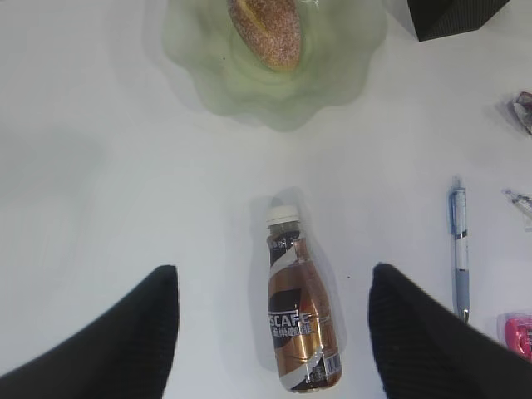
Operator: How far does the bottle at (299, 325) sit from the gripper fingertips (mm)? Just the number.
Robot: 256
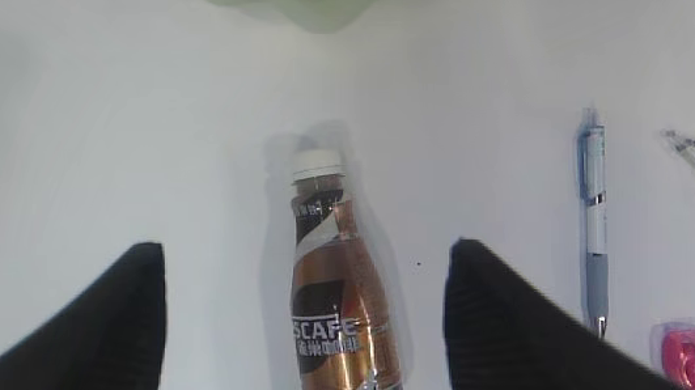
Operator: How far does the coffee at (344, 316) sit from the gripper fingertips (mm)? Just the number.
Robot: 255
